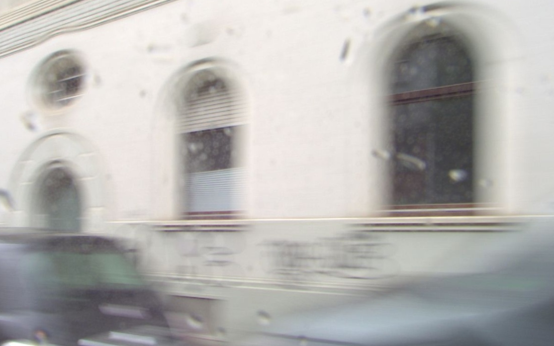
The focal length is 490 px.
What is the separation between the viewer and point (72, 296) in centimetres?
345

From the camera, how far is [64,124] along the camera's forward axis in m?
8.02

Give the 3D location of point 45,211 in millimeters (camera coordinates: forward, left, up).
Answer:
(8413, 4293, -648)

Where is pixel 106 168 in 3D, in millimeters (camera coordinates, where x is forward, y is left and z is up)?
(7415, 2755, 72)

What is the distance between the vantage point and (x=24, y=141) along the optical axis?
8489mm

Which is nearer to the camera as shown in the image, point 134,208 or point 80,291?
point 80,291

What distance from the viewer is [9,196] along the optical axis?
852cm

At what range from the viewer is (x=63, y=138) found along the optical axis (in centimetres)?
798

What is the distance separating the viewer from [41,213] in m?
8.37

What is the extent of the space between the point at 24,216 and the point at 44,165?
997 millimetres

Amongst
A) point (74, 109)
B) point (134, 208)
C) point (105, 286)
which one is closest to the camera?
point (105, 286)

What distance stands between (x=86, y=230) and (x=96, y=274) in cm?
415

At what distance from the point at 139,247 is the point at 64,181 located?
2.44m

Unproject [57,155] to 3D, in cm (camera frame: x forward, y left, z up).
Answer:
(804, 383, 30)

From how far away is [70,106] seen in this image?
8.07m

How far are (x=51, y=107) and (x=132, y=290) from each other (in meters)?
6.36

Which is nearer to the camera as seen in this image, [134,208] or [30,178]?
[134,208]

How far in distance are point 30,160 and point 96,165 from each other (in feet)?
5.46

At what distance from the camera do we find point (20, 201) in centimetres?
836

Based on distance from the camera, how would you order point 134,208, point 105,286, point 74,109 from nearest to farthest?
point 105,286 → point 134,208 → point 74,109

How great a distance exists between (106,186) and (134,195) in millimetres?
617

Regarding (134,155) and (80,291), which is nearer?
(80,291)

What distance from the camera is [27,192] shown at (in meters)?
8.32
